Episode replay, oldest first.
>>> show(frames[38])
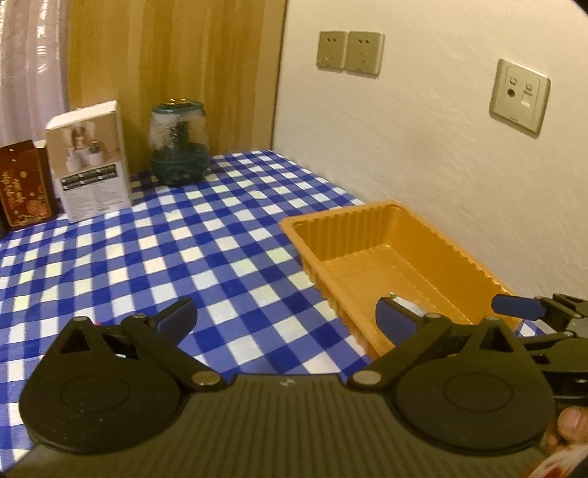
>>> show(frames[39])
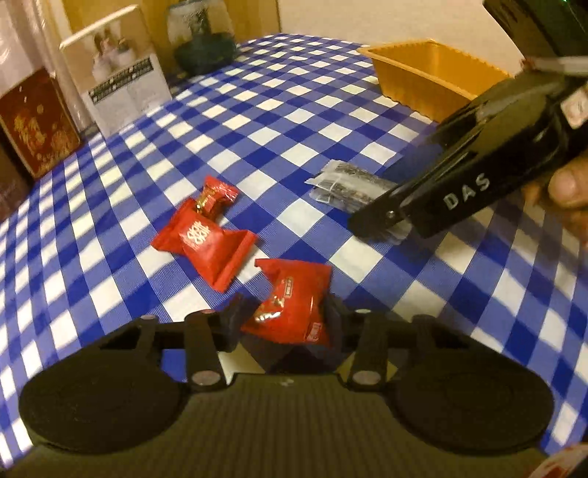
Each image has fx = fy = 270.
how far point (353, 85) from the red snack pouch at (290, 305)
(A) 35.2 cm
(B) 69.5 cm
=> (A) 35.2 cm
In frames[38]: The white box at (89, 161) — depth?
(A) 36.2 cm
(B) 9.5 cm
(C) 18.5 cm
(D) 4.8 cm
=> (A) 36.2 cm
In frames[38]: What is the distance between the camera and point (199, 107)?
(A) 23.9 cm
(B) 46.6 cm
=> (B) 46.6 cm
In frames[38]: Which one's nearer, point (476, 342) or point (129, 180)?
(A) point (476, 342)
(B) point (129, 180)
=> (A) point (476, 342)
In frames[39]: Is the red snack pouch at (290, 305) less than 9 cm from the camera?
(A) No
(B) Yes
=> (A) No
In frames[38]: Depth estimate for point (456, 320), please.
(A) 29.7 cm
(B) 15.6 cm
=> (A) 29.7 cm
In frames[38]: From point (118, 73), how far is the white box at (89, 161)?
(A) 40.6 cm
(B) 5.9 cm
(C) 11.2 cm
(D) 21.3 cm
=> (D) 21.3 cm
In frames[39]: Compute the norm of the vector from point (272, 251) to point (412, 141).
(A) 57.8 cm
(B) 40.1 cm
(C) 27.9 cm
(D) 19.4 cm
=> (D) 19.4 cm
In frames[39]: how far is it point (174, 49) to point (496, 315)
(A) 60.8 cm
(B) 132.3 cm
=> (A) 60.8 cm
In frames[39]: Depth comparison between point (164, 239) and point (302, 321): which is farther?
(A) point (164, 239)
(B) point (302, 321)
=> (A) point (164, 239)
